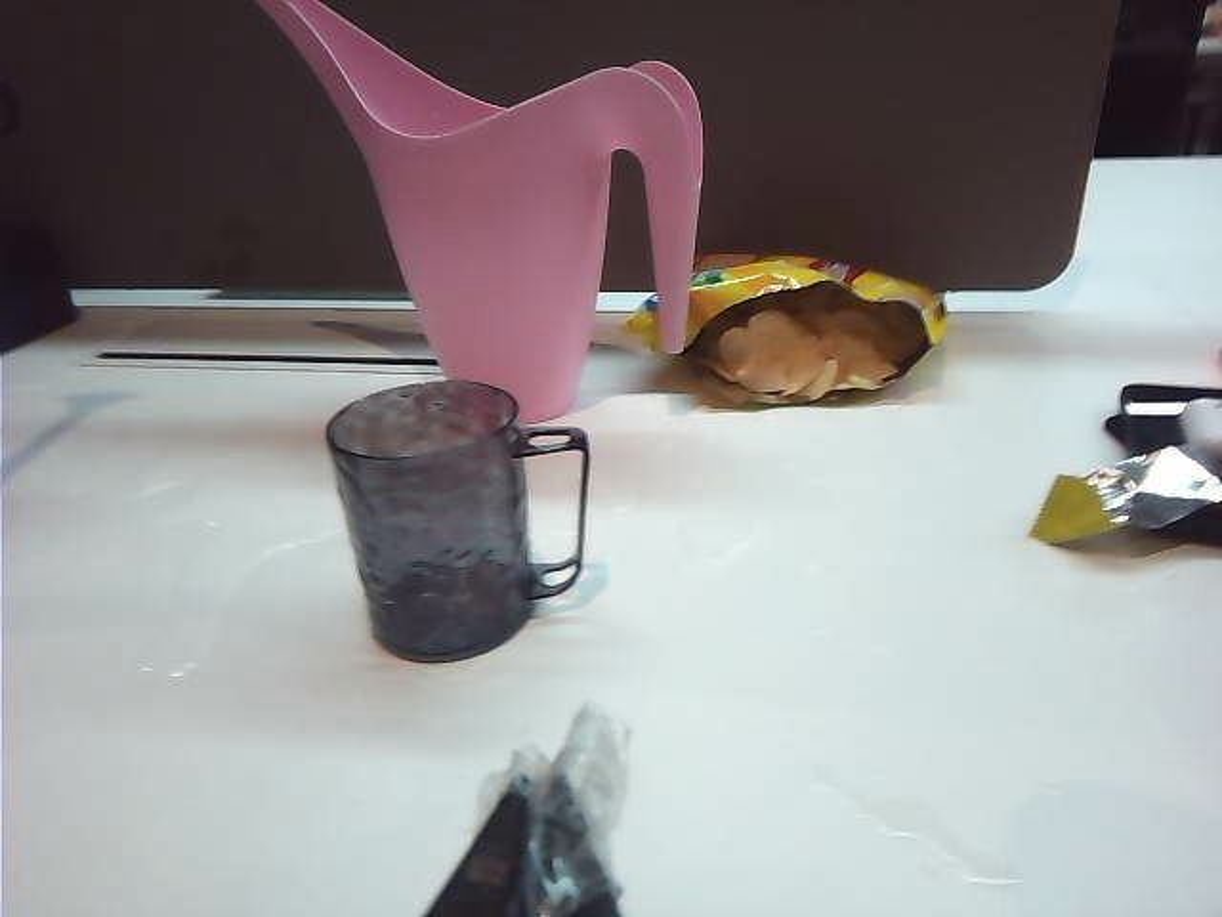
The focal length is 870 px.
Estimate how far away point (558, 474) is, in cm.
51.0
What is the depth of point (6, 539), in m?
0.476
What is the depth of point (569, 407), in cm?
59.2
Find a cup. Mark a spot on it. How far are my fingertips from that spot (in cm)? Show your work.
Where the fingertips would meet: at (540, 793), depth ≈ 9.6 cm
Cup: at (426, 457), depth ≈ 32.2 cm
Ahead = object depth − fingertip depth = 32.2 − 9.6 = 22.6 cm
Right of the fingertips ≈ -6.4 cm
Down from the fingertips ≈ -3.6 cm
Straight-line distance = √(ahead² + right² + down²) = √(22.6² + (-6.4)² + (-3.6)²) = 23.8 cm
